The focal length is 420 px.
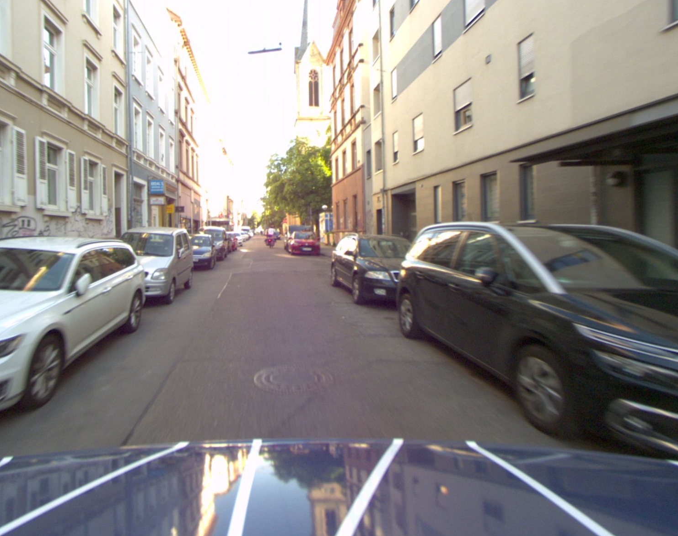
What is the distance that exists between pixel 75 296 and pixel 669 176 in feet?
27.8

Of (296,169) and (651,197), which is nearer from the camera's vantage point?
(651,197)

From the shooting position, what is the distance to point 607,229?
8439mm

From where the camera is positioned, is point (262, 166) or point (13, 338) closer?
point (13, 338)

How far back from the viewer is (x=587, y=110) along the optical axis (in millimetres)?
8647

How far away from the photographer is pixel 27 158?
8723mm

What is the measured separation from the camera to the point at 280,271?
15972 mm

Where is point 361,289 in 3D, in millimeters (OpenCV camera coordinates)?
(337, 383, 8434)

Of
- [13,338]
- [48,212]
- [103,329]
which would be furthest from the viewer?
[48,212]

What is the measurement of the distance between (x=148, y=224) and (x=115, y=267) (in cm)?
1485

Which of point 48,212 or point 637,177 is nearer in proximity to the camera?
point 637,177

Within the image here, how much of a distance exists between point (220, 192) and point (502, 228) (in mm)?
51067

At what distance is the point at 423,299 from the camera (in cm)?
557

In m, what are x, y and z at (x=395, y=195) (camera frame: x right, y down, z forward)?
(2.35, -3.33, 19.46)

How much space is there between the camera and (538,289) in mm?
3759

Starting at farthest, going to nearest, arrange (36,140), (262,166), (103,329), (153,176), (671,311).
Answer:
1. (262,166)
2. (153,176)
3. (36,140)
4. (103,329)
5. (671,311)

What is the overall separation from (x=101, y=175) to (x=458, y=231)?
12.1 metres

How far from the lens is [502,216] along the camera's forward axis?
1149cm

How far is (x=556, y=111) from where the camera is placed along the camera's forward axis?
9.38 metres

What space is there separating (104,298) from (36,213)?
21.3ft

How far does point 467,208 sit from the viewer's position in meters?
13.2

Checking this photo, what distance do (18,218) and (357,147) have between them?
20672mm

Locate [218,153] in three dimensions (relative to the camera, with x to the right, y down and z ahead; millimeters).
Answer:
(-17411, -16371, 56161)
